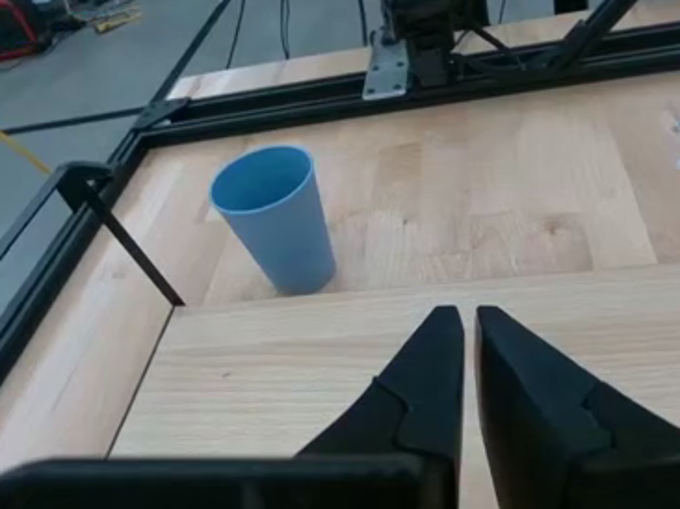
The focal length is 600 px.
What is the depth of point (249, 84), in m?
0.808
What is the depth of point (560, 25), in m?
0.760
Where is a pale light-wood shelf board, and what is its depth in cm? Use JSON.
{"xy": [266, 365], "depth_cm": 39.8}
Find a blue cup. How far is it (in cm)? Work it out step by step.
Position in the image: (274, 238)
Endpoints: (234, 231), (321, 213)
Size in the image = sqrt((321 - 234)^2 + (231 - 213)^2) = 89 px
Real size: about 6.6 cm
Depth = focal length * real size / size in the image = 600 * 6.6 / 89 = 44.5 cm
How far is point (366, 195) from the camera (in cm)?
58.7
